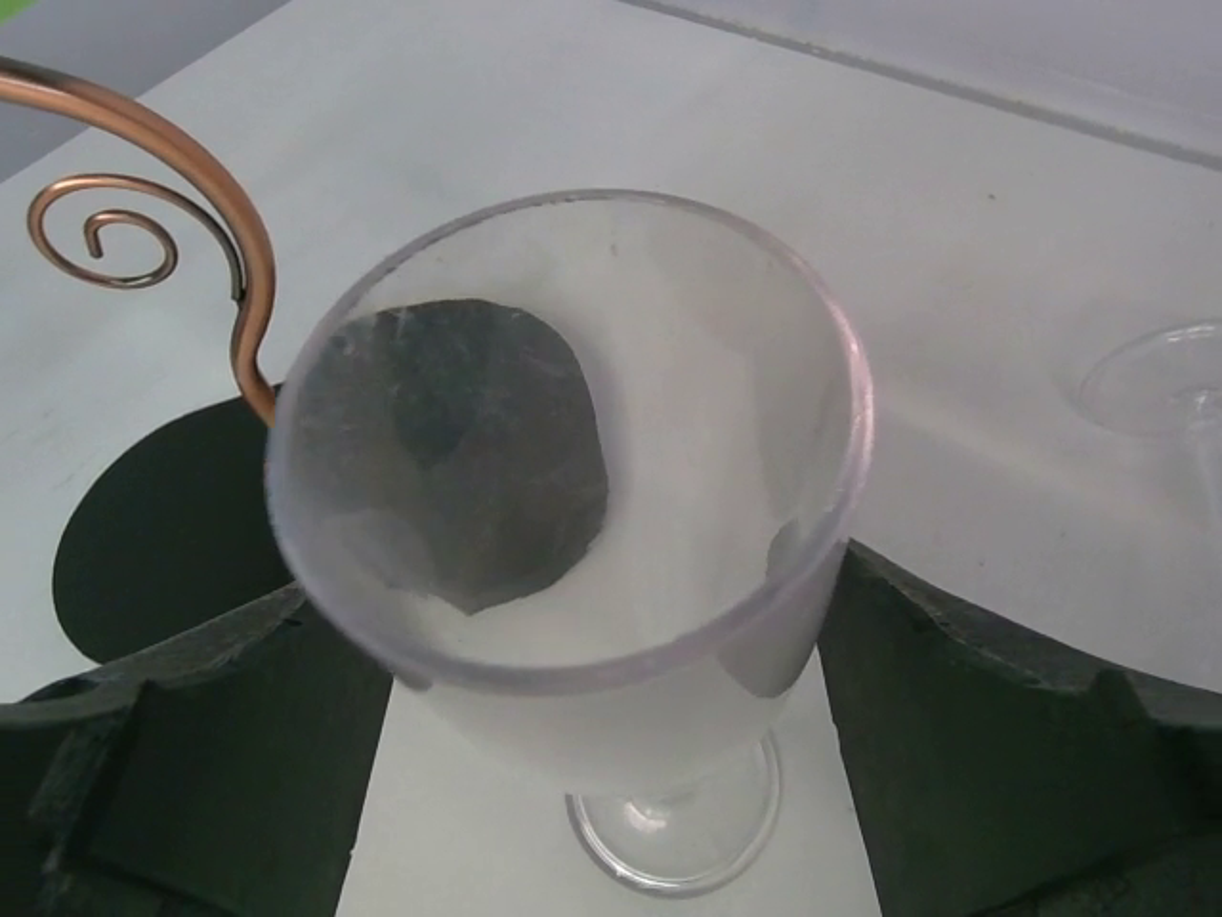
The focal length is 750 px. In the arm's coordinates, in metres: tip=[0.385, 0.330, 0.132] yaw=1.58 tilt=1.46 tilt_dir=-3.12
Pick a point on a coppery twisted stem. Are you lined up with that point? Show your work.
Coppery twisted stem: at (62, 94)
Spot straight below the gripper: (607, 542)
Offset right in the picture ≈ -0.112 m
Offset up in the picture ≈ 0.088 m
Picture right, in the arm's axes = (cos(yaw), sin(yaw)) = (cos(1.58), sin(1.58)) = (-0.009, 1.000)
Picture up, in the arm's axes = (-sin(yaw), cos(yaw)) = (-1.000, -0.009)
Move = offset right × picture right + offset up × picture up = -0.112 × (-0.009, 1.000) + 0.088 × (-1.000, -0.009) = (-0.087, -0.113) m
Target = tip + move = (0.385, 0.330) + (-0.087, -0.113) = (0.298, 0.217) m
Length of the move = √((-0.087)² + (-0.113)²) = 0.143 m
Lined up (within 0.02 m)? 0.143 ≥ 0.02, so no
